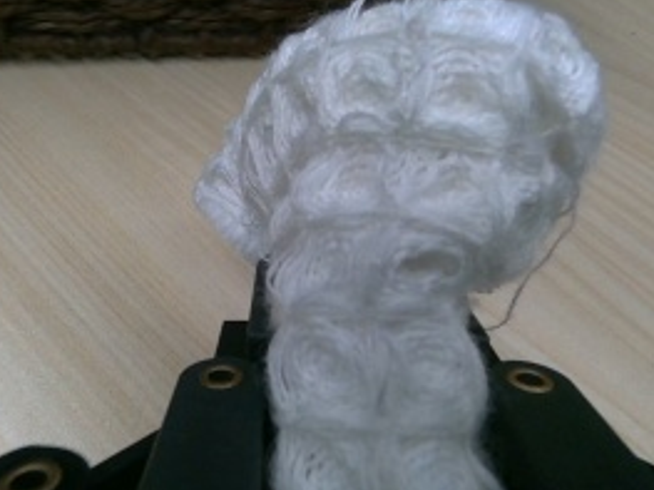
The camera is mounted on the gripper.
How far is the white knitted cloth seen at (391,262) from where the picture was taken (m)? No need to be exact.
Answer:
0.07m or so.
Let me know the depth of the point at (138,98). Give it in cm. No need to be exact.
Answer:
Around 18cm.
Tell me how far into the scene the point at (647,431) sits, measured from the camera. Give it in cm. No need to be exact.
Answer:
The point at (647,431) sits about 16cm away.
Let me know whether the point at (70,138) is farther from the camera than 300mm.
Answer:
nope
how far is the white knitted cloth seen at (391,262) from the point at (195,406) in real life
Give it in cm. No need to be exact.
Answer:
Somewhere around 3cm.
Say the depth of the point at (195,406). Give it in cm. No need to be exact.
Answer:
The point at (195,406) sits about 7cm away.
